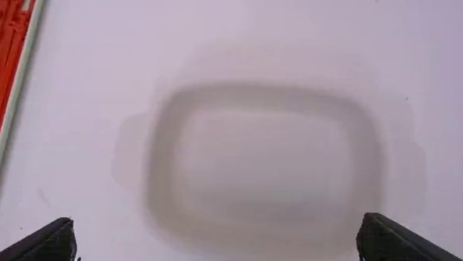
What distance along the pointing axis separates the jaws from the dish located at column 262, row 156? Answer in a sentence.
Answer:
The forward distance from the fingertips along the tool axis to the dish located at column 262, row 156 is 16.5 cm.
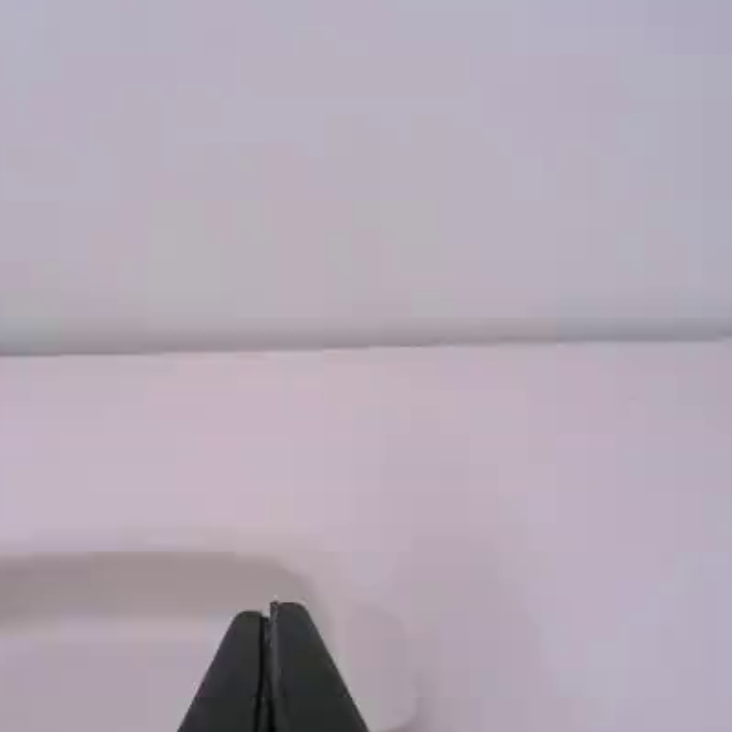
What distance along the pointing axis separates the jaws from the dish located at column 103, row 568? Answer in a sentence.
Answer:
The forward distance from the fingertips along the tool axis to the dish located at column 103, row 568 is 19.5 cm.
